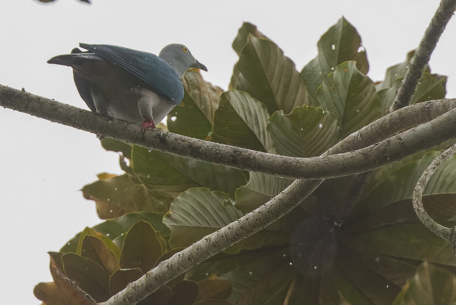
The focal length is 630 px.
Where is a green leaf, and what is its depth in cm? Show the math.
Location: (182, 173)
Edge pixels: (133, 165), (244, 182)
Size in the image = √((244 − 133)² + (182 − 165)²) = 112 px
Actual size ≈ 23.9 cm
Depth = focal length × actual size / size in the image = 630 × 23.9 / 112 = 134.4 cm
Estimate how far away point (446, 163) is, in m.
1.19
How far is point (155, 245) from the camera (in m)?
1.22
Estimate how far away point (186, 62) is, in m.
1.70
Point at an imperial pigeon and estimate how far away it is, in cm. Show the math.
Location: (129, 80)
Edge pixels: (47, 61), (206, 70)
Size in the image = √((206 − 47)² + (70 − 61)²) = 159 px
Actual size ≈ 34.8 cm
Depth = focal length × actual size / size in the image = 630 × 34.8 / 159 = 137.9 cm
